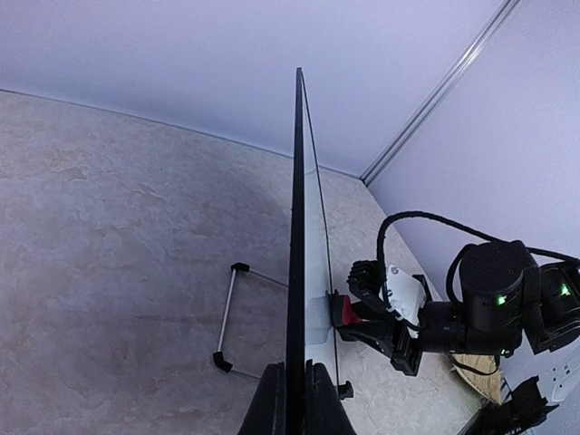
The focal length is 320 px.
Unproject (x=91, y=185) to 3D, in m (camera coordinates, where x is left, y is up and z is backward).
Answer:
(0.271, 0.045, -0.378)

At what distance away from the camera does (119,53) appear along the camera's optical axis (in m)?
0.47

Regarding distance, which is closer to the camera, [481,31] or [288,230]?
[288,230]

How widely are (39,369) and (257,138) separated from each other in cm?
65.4

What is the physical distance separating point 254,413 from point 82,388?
25.2 cm

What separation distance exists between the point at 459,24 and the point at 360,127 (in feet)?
1.40

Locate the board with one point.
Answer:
(296, 208)

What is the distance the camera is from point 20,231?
0.27 metres

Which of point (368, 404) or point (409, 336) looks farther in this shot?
point (368, 404)

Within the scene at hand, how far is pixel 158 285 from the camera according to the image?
1.125ft

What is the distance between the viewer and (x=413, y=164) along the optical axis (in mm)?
922

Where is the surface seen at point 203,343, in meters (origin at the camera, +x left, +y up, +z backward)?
(0.095, -0.136, -0.324)

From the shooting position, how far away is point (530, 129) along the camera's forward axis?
2.101ft

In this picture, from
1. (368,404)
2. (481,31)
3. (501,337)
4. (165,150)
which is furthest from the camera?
(481,31)

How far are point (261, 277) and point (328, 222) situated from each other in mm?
262

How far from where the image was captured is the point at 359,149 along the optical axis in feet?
3.02

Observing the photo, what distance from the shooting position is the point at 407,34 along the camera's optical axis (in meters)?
0.67

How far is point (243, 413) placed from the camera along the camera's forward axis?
286 mm
